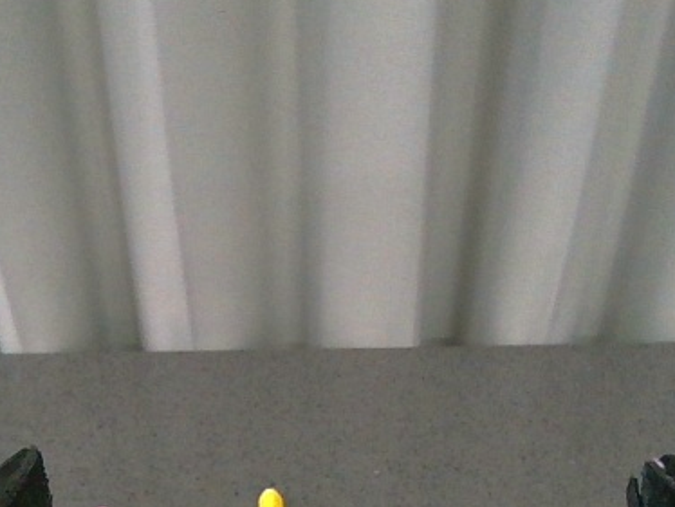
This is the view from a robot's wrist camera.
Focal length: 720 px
Query: Estimate the distance from the camera to pixel [515, 119].
(A) 86.3 cm (B) 59.3 cm
Result: B
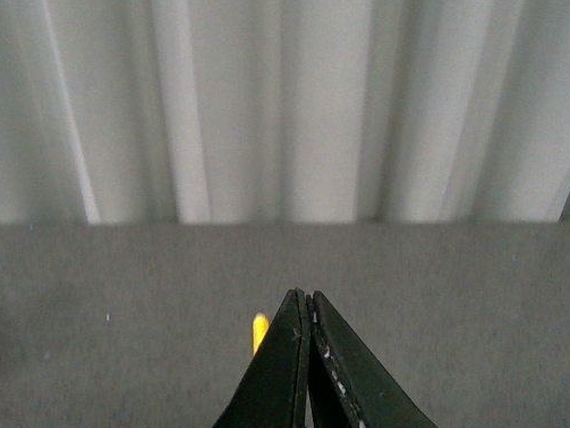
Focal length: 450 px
Query: Estimate the distance from the camera to pixel [356, 99].
(A) 53.9 cm (B) 15.1 cm (C) 102.0 cm (D) 28.5 cm
Result: A
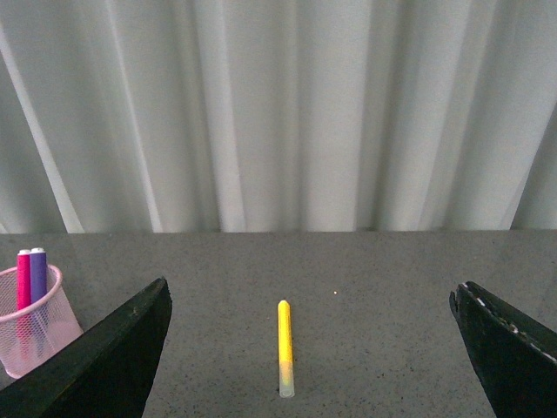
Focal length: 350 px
Query: Estimate the distance from the camera to pixel [288, 280].
(A) 91.8 cm (B) 161.9 cm (C) 52.0 cm (D) 285.7 cm
Result: C
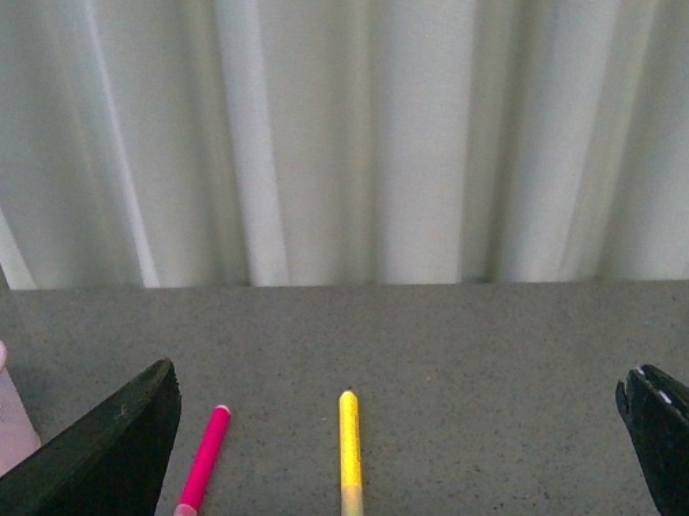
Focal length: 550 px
Query: Estimate the distance from the camera to pixel [122, 346].
(A) 107.0 cm (B) 206.2 cm (C) 55.5 cm
Result: C
